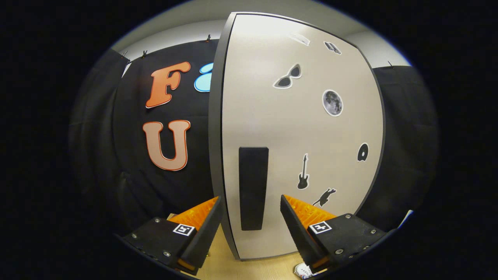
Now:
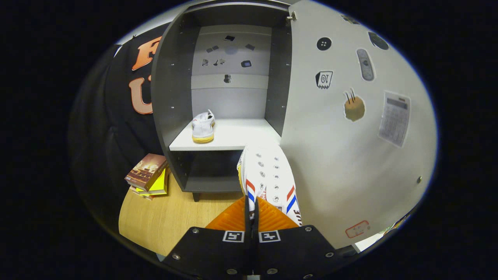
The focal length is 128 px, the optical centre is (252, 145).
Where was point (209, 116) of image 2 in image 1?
hidden
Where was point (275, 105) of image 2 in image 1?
hidden
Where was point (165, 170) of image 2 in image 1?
hidden
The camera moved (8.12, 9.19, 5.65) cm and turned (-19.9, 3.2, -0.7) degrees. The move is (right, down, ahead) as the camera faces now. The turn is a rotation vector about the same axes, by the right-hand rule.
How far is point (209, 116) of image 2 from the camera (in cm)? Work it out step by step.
Same point in image 1: hidden, so can't triangulate
Estimated depth: about 39.3 cm
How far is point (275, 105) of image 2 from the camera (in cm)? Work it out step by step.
Same point in image 1: hidden, so can't triangulate
Estimated depth: about 43.2 cm
